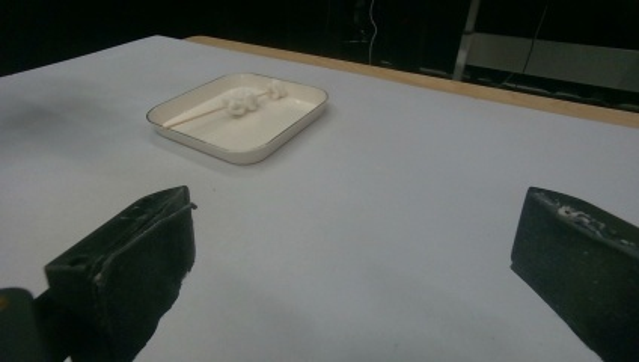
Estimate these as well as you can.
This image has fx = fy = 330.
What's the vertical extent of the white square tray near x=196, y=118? 19 millimeters
